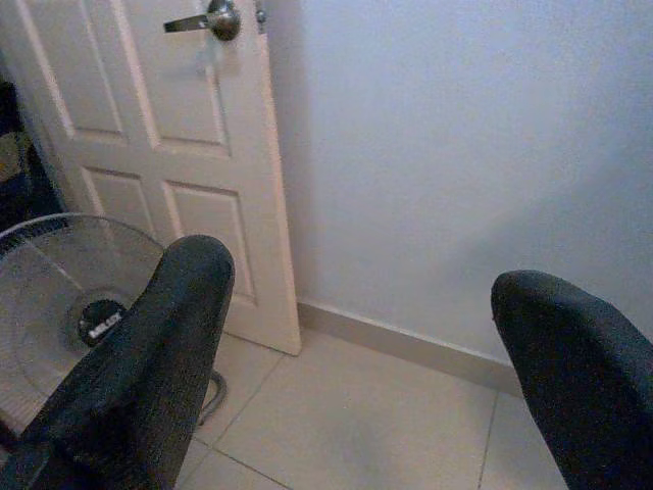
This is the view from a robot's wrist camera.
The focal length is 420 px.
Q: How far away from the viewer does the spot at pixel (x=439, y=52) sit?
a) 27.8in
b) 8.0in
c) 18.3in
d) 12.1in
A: a)
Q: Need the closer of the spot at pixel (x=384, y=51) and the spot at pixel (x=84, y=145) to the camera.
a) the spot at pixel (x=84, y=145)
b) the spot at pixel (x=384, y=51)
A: b)
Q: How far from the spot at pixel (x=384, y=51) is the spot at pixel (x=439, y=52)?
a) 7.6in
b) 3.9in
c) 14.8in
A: b)
